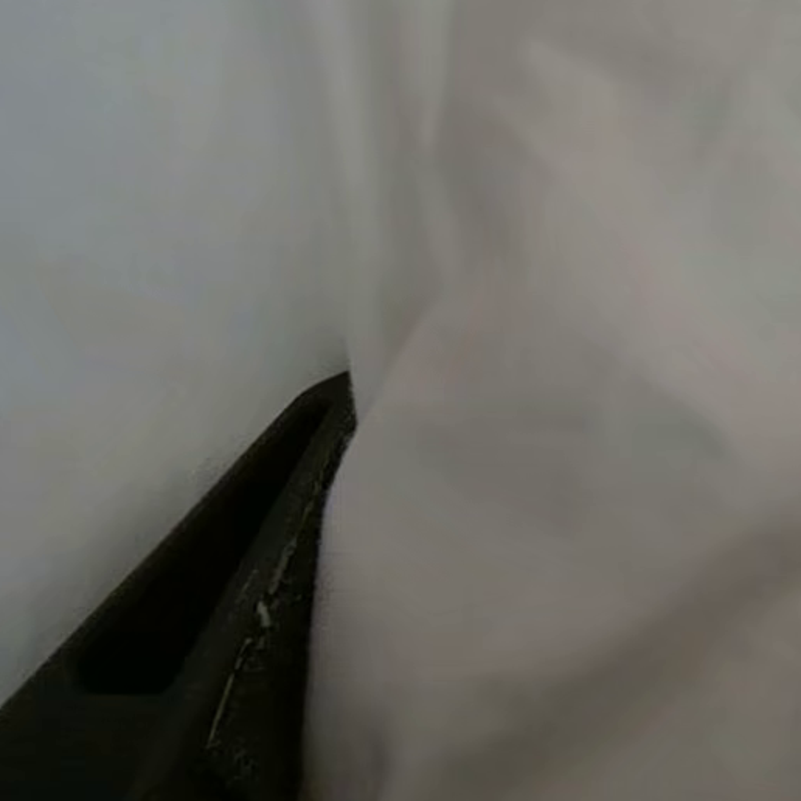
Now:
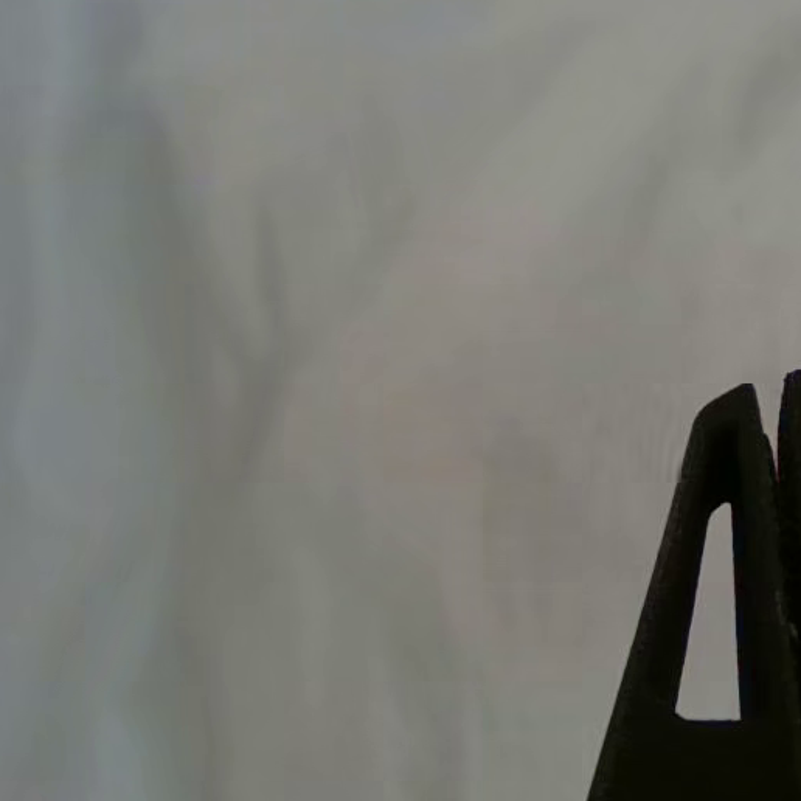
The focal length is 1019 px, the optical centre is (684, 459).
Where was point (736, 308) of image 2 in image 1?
out of view
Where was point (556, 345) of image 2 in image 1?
out of view
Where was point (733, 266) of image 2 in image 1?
out of view
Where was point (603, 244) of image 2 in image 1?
out of view
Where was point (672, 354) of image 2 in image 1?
out of view
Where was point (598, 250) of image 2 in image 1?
out of view
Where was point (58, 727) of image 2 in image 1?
out of view
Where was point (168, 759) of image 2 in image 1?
out of view
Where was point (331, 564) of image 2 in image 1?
out of view
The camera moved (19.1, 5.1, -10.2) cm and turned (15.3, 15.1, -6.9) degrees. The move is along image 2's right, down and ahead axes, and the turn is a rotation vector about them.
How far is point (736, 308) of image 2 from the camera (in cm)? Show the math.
In image 1: out of view, so can't triangulate
Depth ≈ 28.9 cm
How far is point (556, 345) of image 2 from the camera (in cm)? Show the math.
In image 1: out of view, so can't triangulate
Depth ≈ 26.1 cm
